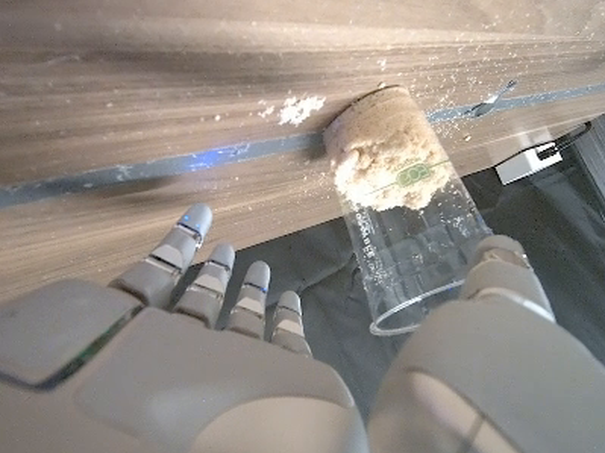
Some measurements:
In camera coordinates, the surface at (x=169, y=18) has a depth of 10.4 cm.
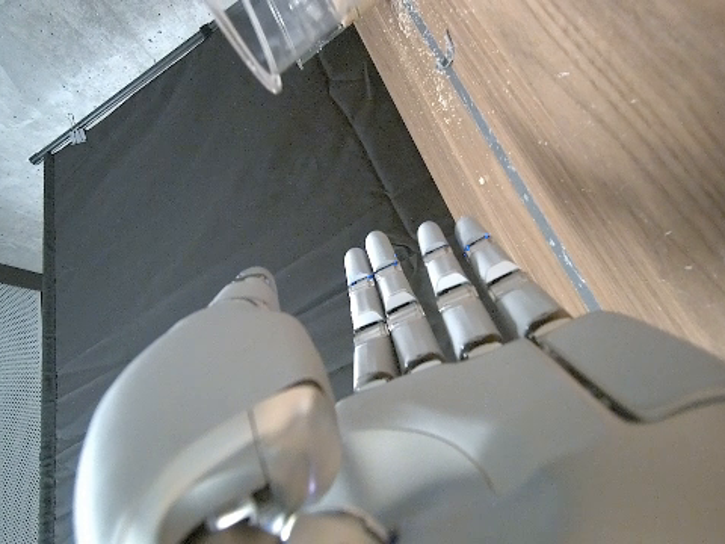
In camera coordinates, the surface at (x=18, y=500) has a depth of 104.9 cm.
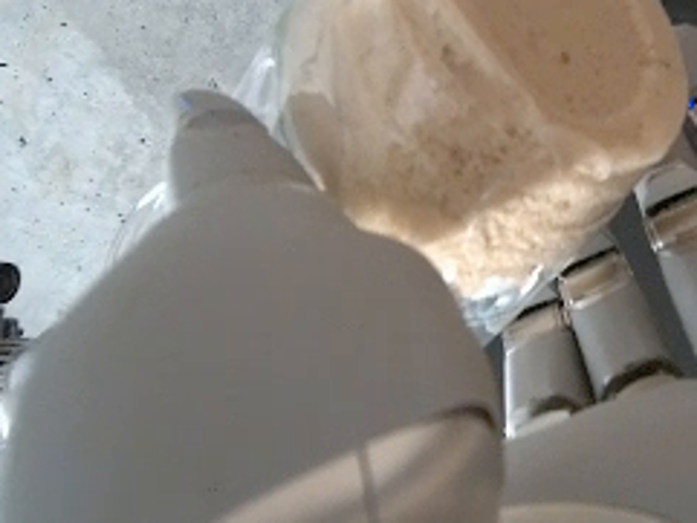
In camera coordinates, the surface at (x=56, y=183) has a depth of 100.4 cm.
